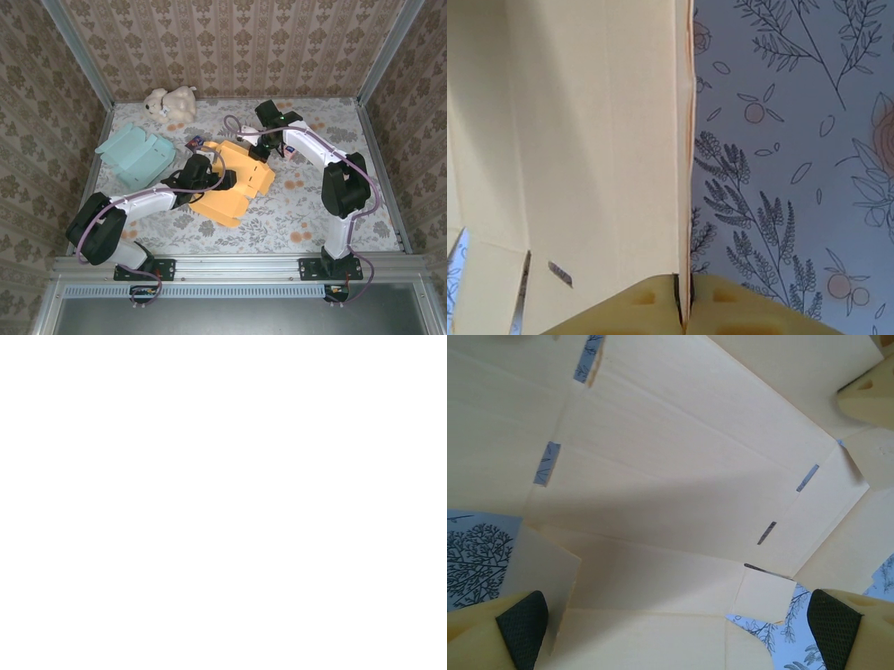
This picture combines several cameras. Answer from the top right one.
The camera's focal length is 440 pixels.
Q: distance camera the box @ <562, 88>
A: About 5.9 in from the camera.
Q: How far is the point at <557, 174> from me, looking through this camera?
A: Its depth is about 6.4 in.
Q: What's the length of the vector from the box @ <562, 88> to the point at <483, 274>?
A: Approximately 4.0 in.
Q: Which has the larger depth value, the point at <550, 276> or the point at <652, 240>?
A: I think the point at <550, 276>.
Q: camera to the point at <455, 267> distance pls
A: About 8.4 in.
